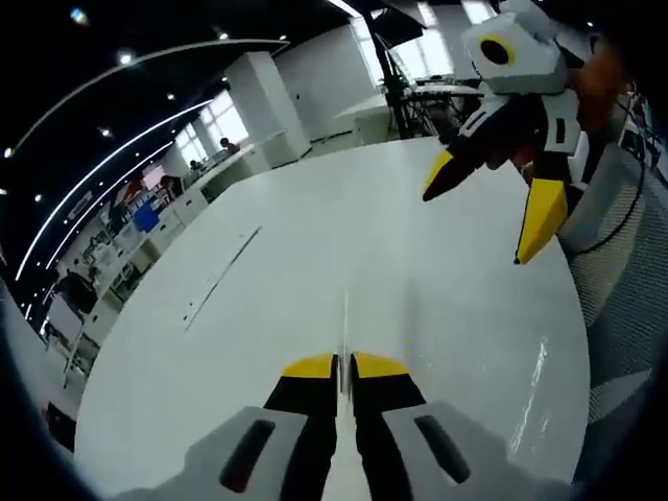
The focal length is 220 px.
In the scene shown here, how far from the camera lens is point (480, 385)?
0.14 m

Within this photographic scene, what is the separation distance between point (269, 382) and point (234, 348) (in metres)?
0.09

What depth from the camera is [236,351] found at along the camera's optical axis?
0.836 feet

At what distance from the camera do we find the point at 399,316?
22.2 cm

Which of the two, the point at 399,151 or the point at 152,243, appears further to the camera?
the point at 152,243

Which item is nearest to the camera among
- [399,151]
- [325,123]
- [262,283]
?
[262,283]

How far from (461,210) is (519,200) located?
0.377 ft

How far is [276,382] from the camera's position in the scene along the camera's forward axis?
206 millimetres

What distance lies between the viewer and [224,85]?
11.651 feet

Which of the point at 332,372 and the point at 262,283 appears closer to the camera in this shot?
the point at 332,372

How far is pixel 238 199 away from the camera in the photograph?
0.77m

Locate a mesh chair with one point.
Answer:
(626, 282)

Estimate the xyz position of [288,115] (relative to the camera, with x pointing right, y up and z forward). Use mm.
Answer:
(-1031, 2738, 3728)

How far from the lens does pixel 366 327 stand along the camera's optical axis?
8.94 inches

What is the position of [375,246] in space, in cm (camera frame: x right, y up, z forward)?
(5.0, 0.8, 31.6)

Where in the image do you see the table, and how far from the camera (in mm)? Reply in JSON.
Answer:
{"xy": [261, 313], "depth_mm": 294}

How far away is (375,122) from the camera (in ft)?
6.39

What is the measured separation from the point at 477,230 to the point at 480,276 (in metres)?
0.08

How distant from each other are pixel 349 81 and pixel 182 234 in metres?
4.30
